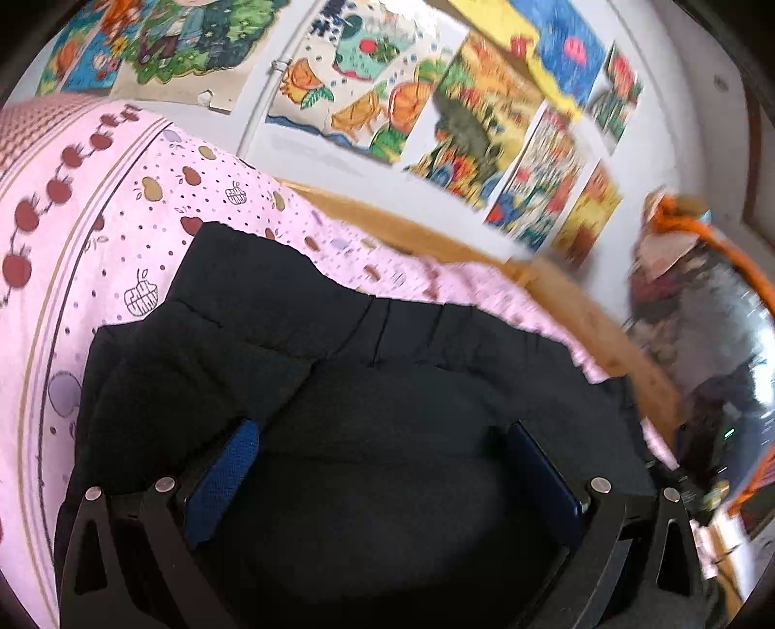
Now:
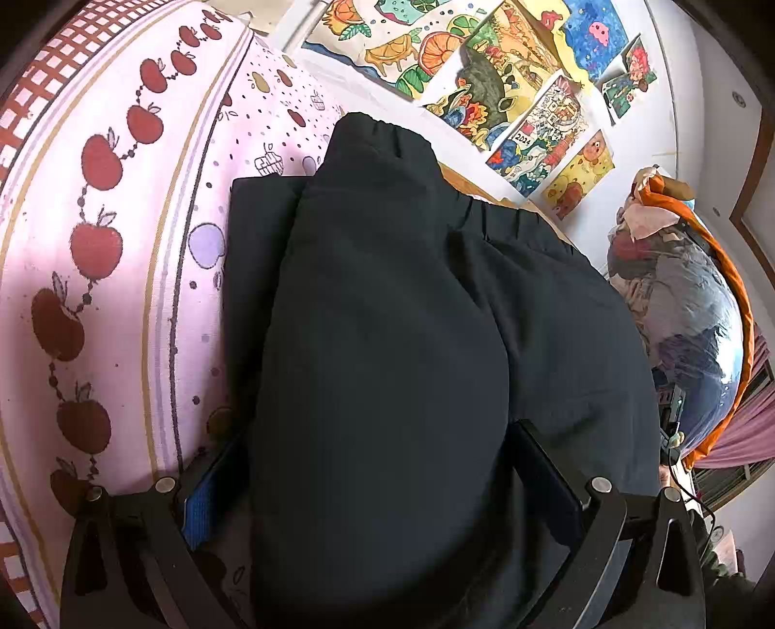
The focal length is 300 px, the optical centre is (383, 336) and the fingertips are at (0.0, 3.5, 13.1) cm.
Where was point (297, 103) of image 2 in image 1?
[200, 205]
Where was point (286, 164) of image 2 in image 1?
[161, 293]
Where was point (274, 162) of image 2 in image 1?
[146, 294]
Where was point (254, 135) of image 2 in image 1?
[128, 260]
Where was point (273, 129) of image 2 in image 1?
[155, 248]
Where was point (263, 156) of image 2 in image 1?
[134, 287]
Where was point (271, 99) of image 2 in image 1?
[160, 209]
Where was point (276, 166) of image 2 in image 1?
[148, 299]
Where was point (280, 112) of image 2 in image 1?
[168, 224]
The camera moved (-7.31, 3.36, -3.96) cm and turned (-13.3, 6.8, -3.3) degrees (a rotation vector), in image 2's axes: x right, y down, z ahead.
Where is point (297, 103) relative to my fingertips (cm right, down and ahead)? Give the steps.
Same point in image 1: (200, 205)
Lens distortion: too large to triangulate
Depth by eye ≈ 16.0 cm
Right of the camera ≈ -6.2 cm
Down from the camera ≈ -16.7 cm
From the fingertips = (right, down, depth) − fingertips = (-6.2, -16.7, 16.0) − (0.0, 3.5, 13.1) = (-6.2, -20.2, 2.9) cm
Between the fingers? no
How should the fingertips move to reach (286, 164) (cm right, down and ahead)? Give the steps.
Same point in image 1: (161, 293)
Lens distortion: too large to triangulate
Depth by eye ≈ 13.3 cm
Right of the camera ≈ -5.1 cm
Down from the camera ≈ -9.1 cm
From the fingertips = (right, down, depth) − fingertips = (-5.1, -9.1, 13.3) − (0.0, 3.5, 13.1) = (-5.1, -12.6, 0.2) cm
Between the fingers? no
